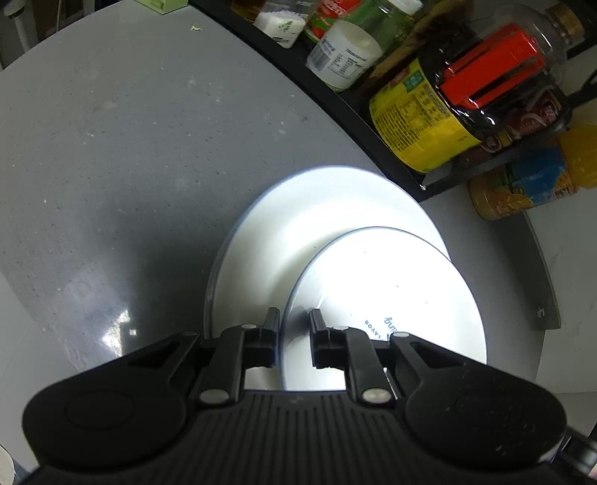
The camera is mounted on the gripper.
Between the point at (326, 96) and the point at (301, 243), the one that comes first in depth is the point at (301, 243).
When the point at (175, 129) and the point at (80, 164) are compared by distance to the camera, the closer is the point at (80, 164).
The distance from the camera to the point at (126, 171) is 0.16 m.
